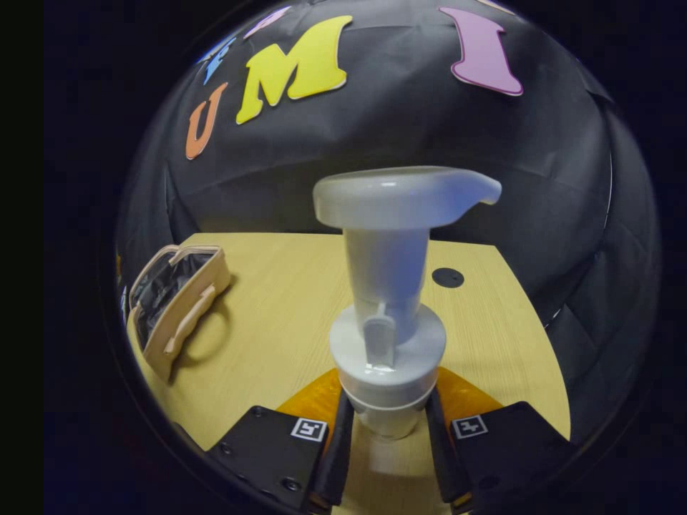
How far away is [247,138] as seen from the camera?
0.467m

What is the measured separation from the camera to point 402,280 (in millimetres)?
65

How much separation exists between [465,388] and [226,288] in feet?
1.310

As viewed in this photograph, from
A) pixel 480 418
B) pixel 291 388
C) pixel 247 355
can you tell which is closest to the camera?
pixel 480 418

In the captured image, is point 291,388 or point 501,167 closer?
point 291,388

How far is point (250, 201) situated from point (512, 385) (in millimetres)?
684

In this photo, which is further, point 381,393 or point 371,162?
point 371,162

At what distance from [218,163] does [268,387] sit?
64.8 centimetres

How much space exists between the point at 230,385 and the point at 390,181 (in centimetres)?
27.8

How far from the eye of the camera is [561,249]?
37.9 cm

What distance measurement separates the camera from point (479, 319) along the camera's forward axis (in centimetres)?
25.2

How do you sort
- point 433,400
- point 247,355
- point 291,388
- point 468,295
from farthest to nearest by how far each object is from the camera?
point 468,295
point 247,355
point 291,388
point 433,400

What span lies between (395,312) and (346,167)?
42.8cm

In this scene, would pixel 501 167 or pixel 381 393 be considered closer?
pixel 381 393

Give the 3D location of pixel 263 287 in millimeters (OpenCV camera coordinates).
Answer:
(-137, 57, 366)

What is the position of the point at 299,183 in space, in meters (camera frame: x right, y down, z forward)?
(-0.108, -0.191, 0.493)

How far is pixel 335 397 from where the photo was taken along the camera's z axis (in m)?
0.100

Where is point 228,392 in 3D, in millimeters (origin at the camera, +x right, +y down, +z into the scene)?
(-142, 167, 188)

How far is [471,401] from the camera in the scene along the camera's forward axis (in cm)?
7.7

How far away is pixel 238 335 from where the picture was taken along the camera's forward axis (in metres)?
0.271

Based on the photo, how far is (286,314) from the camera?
30.4cm

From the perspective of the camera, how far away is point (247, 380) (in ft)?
0.672

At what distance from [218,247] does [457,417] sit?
408 mm
